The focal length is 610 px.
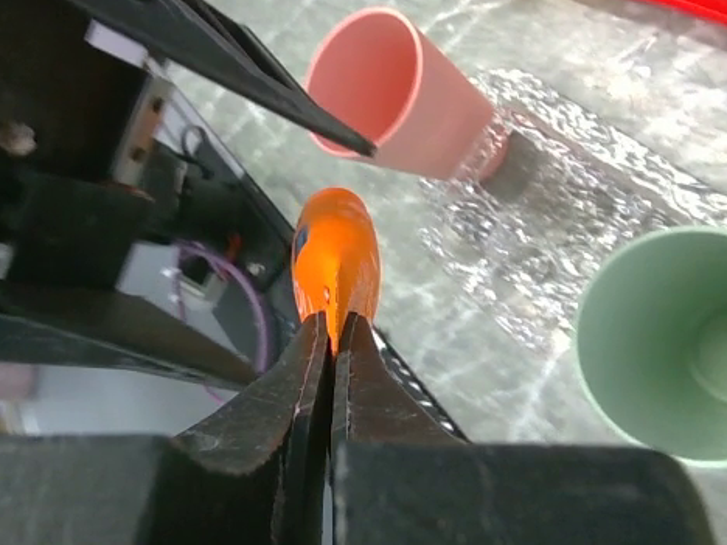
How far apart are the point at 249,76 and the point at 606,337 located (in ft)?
0.599

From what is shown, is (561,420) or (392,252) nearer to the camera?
(561,420)

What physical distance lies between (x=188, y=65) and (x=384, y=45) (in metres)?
0.224

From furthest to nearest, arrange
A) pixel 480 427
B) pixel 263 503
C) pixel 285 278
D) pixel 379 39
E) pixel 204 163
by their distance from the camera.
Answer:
pixel 204 163 > pixel 285 278 > pixel 480 427 > pixel 379 39 > pixel 263 503

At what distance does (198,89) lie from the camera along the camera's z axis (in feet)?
2.255

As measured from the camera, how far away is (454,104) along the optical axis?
1.138ft

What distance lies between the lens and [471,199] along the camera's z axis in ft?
1.442

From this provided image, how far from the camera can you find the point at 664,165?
357mm

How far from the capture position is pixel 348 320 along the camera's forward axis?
136 mm

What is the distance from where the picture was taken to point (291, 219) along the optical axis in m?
0.560

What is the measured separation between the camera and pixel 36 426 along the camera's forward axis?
84.4 cm

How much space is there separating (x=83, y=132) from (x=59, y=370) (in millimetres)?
712

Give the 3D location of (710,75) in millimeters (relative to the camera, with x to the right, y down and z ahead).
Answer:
(200, -113, 346)

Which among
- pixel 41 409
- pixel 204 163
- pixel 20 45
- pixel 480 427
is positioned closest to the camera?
pixel 20 45

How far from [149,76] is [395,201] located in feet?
0.945

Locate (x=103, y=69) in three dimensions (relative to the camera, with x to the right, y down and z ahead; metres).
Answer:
(-0.086, -0.067, 0.198)

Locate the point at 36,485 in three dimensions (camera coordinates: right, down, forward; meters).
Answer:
(-0.017, 0.011, 0.032)

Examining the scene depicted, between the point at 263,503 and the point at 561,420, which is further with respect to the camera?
the point at 561,420

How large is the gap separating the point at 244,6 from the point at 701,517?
0.701 meters

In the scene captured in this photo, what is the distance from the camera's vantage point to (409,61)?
0.380 metres

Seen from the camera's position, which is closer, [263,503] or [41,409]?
[263,503]

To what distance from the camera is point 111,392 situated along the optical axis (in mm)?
726

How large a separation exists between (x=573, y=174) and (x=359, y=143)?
0.248m
